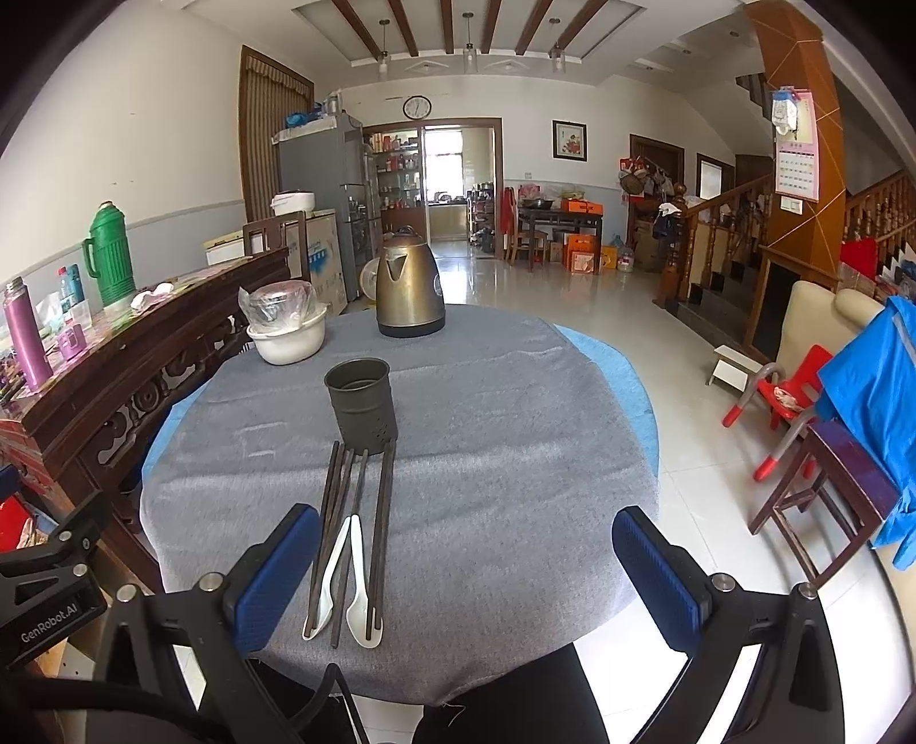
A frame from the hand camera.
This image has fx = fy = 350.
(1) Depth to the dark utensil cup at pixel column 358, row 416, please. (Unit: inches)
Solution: The depth is 15.5 in.
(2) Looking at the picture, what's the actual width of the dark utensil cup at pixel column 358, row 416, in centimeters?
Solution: Approximately 7.1 cm.
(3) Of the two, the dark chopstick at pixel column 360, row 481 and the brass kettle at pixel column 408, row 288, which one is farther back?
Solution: The brass kettle is the farther one.
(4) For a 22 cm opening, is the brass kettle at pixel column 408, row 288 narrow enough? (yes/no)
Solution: Yes
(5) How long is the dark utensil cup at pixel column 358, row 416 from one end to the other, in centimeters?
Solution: Around 11.4 cm, longest side.
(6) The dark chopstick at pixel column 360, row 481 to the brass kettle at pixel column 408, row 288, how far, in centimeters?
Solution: Somewhere around 44.0 cm.
